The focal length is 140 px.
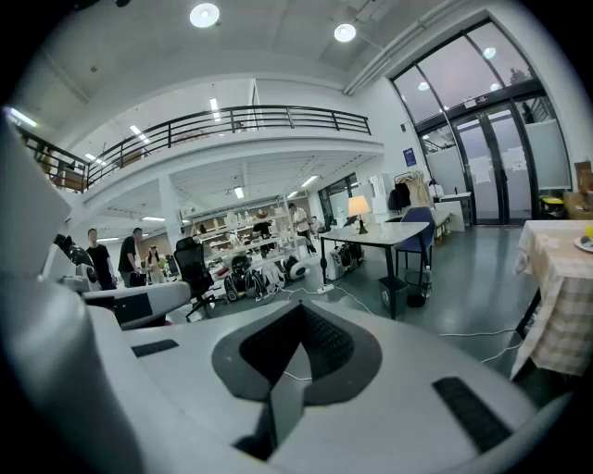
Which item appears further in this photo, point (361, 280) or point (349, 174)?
point (349, 174)

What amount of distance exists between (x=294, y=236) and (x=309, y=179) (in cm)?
303.0

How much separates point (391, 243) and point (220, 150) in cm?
291.0

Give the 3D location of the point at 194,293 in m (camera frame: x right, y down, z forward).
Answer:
(-1.527, 0.844, 1.634)

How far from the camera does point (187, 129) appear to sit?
2042 millimetres

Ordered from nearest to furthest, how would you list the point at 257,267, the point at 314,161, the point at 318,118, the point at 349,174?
1. the point at 257,267
2. the point at 318,118
3. the point at 314,161
4. the point at 349,174

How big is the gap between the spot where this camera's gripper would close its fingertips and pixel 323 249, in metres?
1.817

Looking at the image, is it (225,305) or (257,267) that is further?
(257,267)

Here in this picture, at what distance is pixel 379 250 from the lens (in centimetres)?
263.4

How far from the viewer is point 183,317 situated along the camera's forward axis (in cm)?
166.7

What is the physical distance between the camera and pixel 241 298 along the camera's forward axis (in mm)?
2024

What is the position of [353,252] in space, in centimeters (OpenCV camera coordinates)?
(83.5, 29.3, 216.1)

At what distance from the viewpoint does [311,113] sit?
2.913 m

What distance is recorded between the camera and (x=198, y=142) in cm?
192.0

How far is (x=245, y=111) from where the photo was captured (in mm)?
2401

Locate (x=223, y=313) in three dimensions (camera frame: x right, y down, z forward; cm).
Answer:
(-110.5, 113.5, 170.2)

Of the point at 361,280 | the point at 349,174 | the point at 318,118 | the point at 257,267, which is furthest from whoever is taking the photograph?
the point at 349,174

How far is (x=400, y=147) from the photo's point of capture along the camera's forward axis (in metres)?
2.981

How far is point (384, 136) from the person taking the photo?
328.5cm

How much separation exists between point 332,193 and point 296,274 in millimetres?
4950

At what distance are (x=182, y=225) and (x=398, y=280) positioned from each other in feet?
10.363

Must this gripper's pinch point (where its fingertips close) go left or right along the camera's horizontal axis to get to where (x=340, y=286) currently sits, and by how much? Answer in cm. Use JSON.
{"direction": "right", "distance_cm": 54.0}

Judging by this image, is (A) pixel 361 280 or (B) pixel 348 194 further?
(B) pixel 348 194

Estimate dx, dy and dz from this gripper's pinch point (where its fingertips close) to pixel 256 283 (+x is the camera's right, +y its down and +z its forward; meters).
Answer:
(-0.674, 0.701, 1.899)

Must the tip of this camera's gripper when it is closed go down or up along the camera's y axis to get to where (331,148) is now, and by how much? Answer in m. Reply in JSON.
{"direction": "up", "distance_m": 2.003}

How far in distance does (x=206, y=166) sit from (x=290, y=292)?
2665 millimetres

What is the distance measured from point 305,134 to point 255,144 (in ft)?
3.439
